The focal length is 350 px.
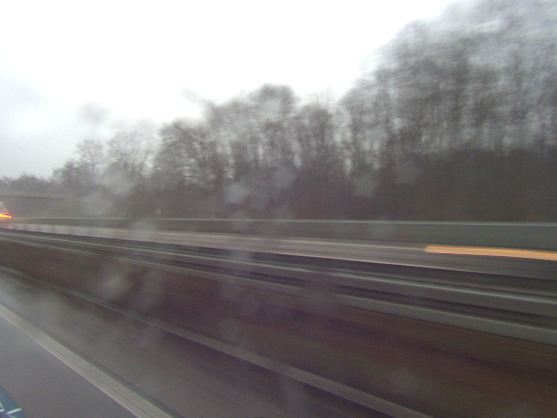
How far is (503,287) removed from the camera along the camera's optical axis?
3.09 meters

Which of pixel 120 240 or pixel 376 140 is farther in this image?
pixel 376 140

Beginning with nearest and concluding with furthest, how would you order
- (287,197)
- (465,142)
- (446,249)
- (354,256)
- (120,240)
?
(446,249) → (354,256) → (287,197) → (120,240) → (465,142)

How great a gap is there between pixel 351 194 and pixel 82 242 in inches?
264

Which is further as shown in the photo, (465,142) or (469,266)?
(465,142)

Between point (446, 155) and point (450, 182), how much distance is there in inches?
106

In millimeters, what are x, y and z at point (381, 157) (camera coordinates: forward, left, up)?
(36911, -10755, 5195)

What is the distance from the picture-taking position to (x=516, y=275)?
3307 millimetres

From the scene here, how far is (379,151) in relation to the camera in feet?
121

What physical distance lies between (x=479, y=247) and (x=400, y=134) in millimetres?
35527

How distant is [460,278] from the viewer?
3.18 meters

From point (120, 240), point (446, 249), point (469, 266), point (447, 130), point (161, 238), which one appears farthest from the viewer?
point (447, 130)

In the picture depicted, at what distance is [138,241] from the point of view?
752cm

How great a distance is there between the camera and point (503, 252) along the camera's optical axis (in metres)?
2.98

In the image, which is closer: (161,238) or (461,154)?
(161,238)

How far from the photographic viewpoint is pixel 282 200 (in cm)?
426

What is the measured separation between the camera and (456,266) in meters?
3.50

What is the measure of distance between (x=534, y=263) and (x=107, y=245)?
292 inches

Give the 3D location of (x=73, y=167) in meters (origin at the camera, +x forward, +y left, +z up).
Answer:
(3.78, 2.30, 0.46)

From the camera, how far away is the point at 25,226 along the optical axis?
1076cm

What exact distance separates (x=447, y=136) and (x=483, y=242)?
3809cm

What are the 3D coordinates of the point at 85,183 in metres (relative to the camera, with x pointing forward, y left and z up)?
(4.01, 2.30, 0.29)

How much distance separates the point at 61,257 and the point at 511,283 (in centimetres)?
1139
